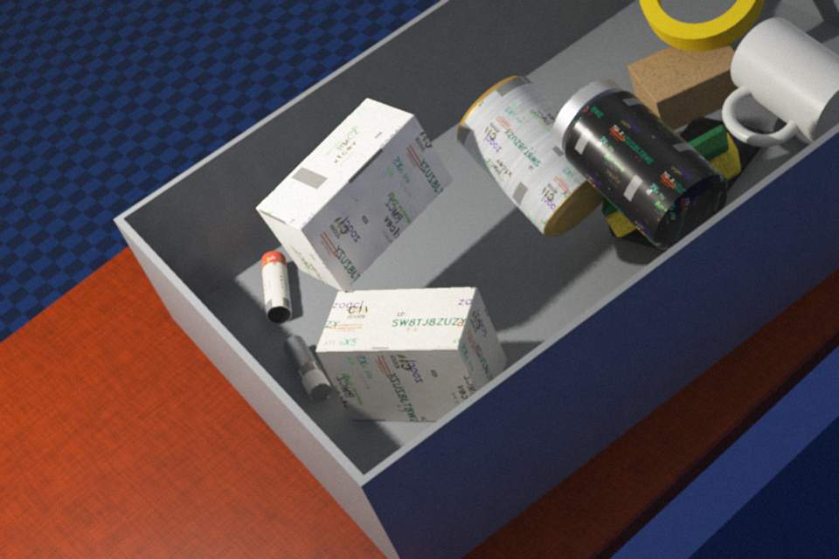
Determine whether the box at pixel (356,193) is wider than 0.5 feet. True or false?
false
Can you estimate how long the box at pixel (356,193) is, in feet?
0.5
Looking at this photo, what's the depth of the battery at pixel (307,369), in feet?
4.2
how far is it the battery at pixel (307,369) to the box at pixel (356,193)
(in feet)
0.5
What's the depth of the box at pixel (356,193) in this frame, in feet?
4.0
